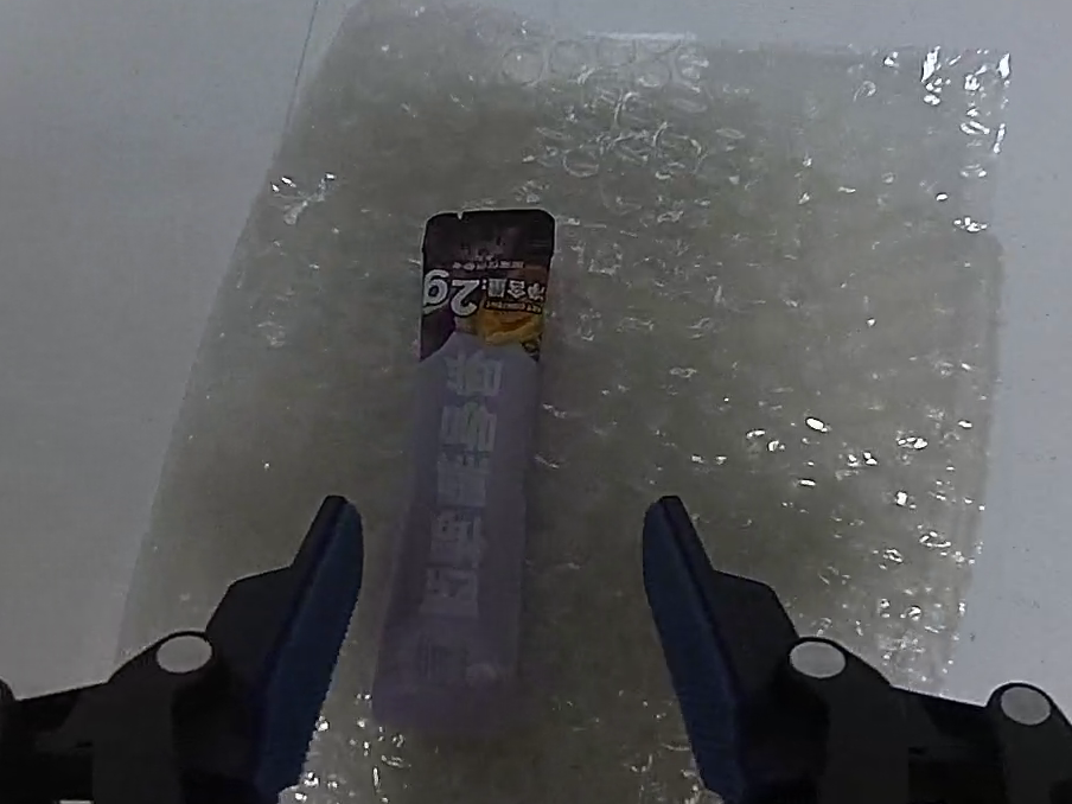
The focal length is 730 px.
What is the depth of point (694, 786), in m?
0.122
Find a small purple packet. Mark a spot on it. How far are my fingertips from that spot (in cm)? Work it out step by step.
Where the fingertips would meet: pixel (513, 540), depth ≈ 12.9 cm
Small purple packet: pixel (447, 643), depth ≈ 12.5 cm
Ahead = object depth - fingertip depth = 12.5 - 12.9 = -0.4 cm
Right of the fingertips ≈ -1.2 cm
Down from the fingertips ≈ 1.9 cm
Total distance = √(ahead² + right² + down²) = √((-0.4)² + (-1.2)² + 1.9²) = 2.3 cm
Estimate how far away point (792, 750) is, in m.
0.066
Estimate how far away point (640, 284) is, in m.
0.151
